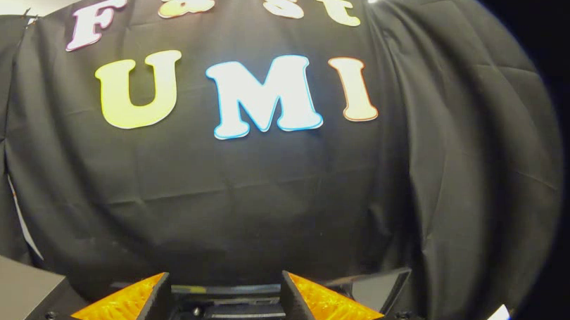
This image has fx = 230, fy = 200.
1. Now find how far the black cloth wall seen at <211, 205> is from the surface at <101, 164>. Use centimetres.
Close to 42.3 cm.
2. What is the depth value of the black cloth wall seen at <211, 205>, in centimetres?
The black cloth wall seen at <211, 205> sits about 70.4 cm away.
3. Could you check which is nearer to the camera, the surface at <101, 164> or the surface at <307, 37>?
The surface at <101, 164> is nearer the lens.
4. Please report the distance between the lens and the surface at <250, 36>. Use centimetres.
I'd say 71.9 cm.
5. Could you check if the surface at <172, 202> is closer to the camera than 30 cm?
Nope
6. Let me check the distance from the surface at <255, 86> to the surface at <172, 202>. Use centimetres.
About 51.8 cm, straight-line.
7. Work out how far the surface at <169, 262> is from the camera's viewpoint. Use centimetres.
I'd say 67.2 cm.
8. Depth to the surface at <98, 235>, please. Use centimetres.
59.6 cm.
